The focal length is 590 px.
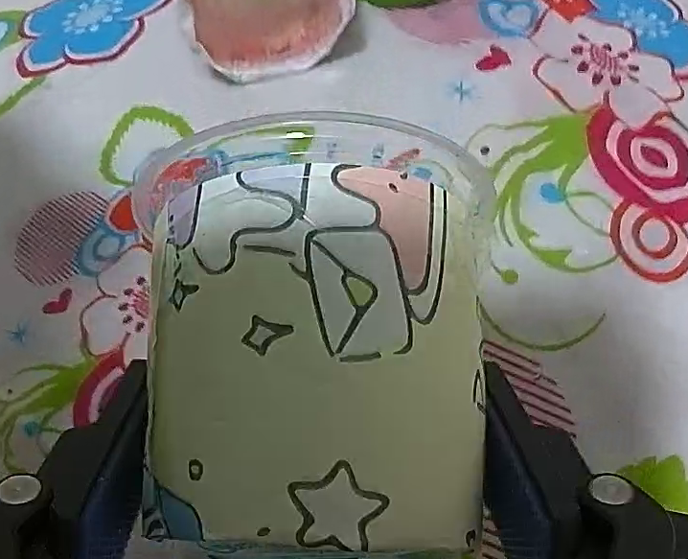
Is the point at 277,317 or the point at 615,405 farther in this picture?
the point at 615,405

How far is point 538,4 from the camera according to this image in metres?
0.239

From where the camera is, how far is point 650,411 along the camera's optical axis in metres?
0.137

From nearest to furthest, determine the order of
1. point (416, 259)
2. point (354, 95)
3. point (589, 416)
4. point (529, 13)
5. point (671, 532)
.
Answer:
1. point (671, 532)
2. point (416, 259)
3. point (589, 416)
4. point (354, 95)
5. point (529, 13)

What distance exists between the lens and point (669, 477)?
0.127 metres

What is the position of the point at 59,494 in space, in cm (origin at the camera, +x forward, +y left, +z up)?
(7.3, 3.9, -3.1)

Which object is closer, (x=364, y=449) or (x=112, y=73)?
(x=364, y=449)

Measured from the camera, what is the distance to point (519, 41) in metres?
0.222

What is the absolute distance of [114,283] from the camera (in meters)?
0.165

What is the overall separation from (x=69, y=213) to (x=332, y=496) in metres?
0.149

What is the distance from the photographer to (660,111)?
198mm

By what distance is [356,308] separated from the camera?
8.1 centimetres

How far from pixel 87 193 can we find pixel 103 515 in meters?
0.138

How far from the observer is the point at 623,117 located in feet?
0.646

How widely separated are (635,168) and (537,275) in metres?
0.061

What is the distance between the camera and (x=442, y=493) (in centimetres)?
7.9

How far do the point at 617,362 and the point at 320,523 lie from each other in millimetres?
106

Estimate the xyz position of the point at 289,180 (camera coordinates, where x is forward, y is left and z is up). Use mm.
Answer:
(86, 8, 14)

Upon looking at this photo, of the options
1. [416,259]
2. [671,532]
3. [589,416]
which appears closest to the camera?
[671,532]

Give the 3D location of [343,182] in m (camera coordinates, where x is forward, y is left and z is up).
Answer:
(0.086, 0.000, 0.014)

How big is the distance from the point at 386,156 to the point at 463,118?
11.8 cm

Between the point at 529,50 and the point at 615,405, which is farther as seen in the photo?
the point at 529,50
